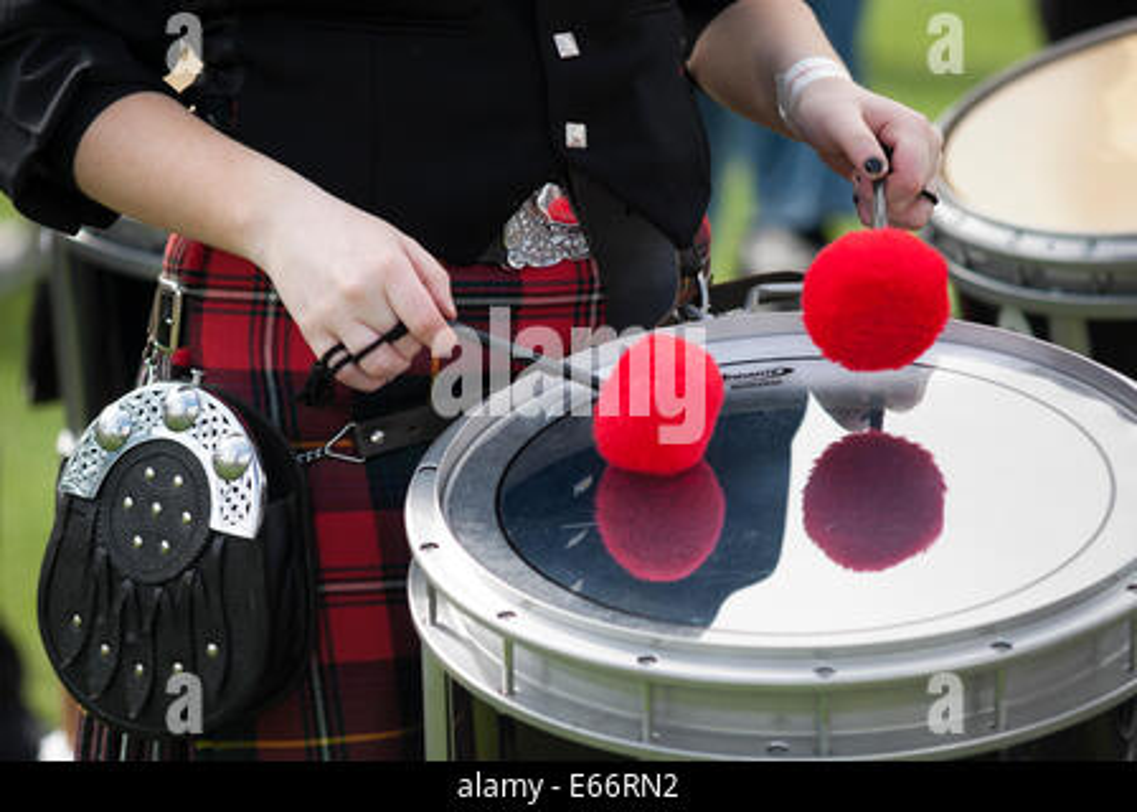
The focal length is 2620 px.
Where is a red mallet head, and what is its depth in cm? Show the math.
Pixel: (876, 300)
Opposite edges: (810, 336), (945, 262)
Apparent span = √((945 - 810)² + (336 - 262)²) = 154 px
Actual span ≈ 10.0 cm
Depth = focal length × actual span / apparent span = 2620 × 10.0 / 154 = 170.1 cm
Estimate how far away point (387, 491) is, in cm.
180.3
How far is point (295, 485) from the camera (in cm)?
174.9
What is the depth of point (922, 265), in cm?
170.0
